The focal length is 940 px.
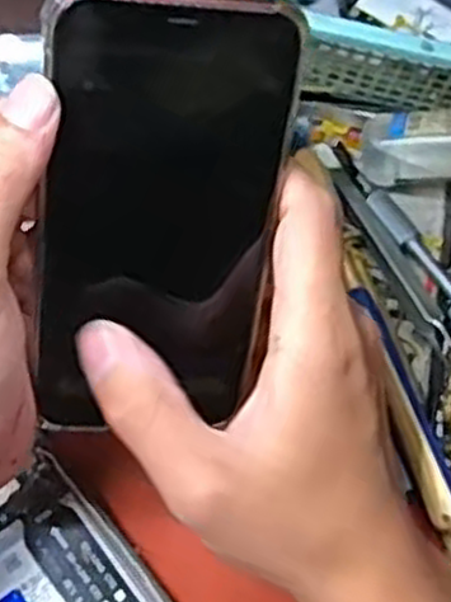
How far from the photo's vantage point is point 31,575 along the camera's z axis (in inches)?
14.45

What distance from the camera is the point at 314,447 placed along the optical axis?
296 millimetres

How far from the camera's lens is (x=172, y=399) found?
0.942ft

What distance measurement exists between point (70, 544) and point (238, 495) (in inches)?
4.54

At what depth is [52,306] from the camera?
1.007ft

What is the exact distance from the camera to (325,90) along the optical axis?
48.6 centimetres

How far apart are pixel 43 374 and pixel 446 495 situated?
0.173 metres

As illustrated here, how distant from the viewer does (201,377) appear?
0.343 metres

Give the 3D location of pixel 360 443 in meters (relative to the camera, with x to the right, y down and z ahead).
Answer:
(0.043, 0.046, 0.305)

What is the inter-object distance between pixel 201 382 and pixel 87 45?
130 millimetres

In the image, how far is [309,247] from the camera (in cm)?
29.9

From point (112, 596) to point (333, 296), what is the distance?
157mm

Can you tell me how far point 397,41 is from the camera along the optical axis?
433 mm

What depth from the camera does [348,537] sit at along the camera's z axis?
0.300 m

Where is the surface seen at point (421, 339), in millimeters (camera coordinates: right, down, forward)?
(90, 18, 437)

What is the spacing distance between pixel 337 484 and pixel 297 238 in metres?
0.079

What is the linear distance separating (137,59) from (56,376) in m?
0.111

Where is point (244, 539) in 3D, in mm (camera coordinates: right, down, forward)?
(6, 74, 291)
